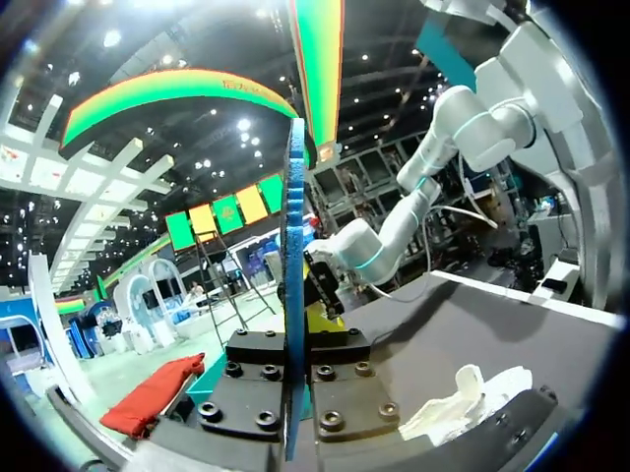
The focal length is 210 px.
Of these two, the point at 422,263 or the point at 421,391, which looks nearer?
the point at 421,391

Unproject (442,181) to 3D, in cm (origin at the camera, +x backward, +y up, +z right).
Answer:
(-226.7, 71.2, 176.2)

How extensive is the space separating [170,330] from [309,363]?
21.230 ft

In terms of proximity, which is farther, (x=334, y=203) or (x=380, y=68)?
(x=380, y=68)

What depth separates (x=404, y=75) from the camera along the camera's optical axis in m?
4.22

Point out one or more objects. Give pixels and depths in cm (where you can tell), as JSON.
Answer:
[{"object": "shoe", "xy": [463, 392]}, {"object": "insole", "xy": [292, 296], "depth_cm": 7.8}]

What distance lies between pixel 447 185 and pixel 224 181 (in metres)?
6.45

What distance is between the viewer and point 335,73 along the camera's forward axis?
142.73 inches

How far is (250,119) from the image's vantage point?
4.66m

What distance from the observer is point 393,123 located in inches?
242.56

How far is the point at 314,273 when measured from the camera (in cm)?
35.2

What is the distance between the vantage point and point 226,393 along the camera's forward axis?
0.05m

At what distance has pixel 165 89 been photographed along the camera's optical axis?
2.30 m

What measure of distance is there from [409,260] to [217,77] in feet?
15.84

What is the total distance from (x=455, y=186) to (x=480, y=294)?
93.80 inches

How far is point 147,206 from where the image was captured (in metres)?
5.42

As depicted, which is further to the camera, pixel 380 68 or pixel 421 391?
pixel 380 68

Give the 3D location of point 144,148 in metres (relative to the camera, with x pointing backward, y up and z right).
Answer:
(-3.763, 2.224, -4.215)
